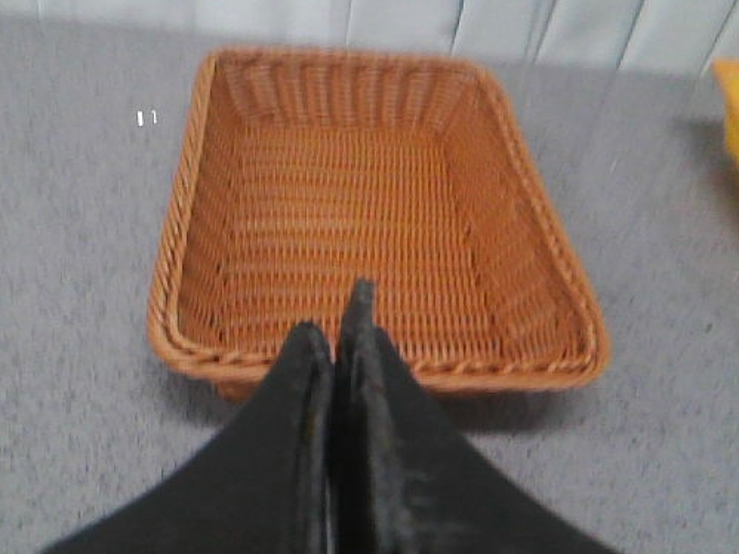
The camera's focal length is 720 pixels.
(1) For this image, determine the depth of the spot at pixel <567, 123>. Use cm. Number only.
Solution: 69.4
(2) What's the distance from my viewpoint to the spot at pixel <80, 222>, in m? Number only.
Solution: 0.504
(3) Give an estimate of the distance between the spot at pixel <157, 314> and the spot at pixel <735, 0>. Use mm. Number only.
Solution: 693
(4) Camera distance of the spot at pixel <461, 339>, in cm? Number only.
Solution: 45.2
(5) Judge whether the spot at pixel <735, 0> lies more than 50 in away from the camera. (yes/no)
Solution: no
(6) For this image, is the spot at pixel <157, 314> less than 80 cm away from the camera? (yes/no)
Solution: yes
